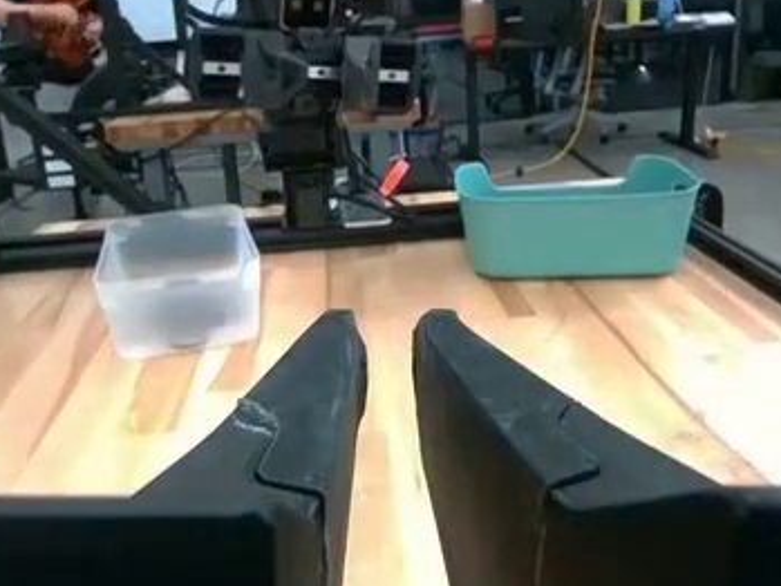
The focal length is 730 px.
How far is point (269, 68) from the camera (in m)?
0.559
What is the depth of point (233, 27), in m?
0.572
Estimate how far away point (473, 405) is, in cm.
7.7
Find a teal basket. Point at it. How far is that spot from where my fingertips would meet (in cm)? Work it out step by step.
Where the fingertips would meet: pixel (398, 345), depth ~ 10.9 cm
Teal basket: pixel (587, 229), depth ~ 61.0 cm
Ahead = object depth - fingertip depth = 61.0 - 10.9 = 50.1 cm
Right of the fingertips ~ 20.7 cm
Down from the fingertips ~ -1.1 cm
Straight-line distance = sqrt(ahead**2 + right**2 + down**2) = sqrt(50.1**2 + 20.7**2 + (-1.1)**2) = 54.2 cm
